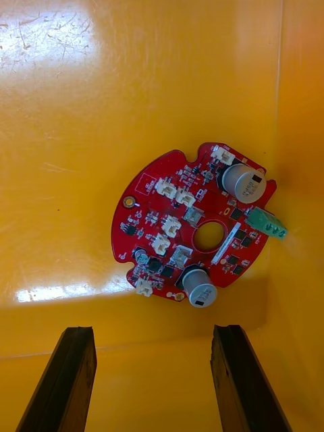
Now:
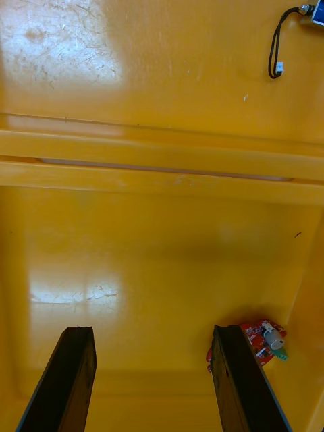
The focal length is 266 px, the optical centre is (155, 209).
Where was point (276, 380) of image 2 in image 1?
[278, 291]
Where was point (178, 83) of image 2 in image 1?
out of view
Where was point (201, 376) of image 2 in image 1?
[133, 305]
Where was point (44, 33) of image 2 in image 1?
out of view
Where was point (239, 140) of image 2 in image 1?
out of view
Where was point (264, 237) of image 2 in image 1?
out of view
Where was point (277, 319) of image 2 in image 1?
[250, 156]
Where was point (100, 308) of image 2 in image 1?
out of view
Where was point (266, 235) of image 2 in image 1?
out of view
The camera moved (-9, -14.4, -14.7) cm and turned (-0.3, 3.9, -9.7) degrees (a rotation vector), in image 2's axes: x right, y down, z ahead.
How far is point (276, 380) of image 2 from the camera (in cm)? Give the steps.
In image 1: (278, 291)
Lens distortion: small
Corrected for the turn = (278, 291) rotated by (0.3, -3.9, 9.7) degrees = (242, 305)
Disparity in y = 305 - 380 = -75 px
Pixels from centre = 305 - 209 = 96 px
Depth = (focal length · move down - pixels from centre · move ahead) / disparity = (266 · (-14.4) - 96 · (-14.7)) / (-75) = (-3830.4 - (-1411.2)) / (-75) = -2419.2 / (-75) = 32.3 cm
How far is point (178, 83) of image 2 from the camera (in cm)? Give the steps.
In image 1: out of view, so can't triangulate
Depth ≈ 20.4 cm
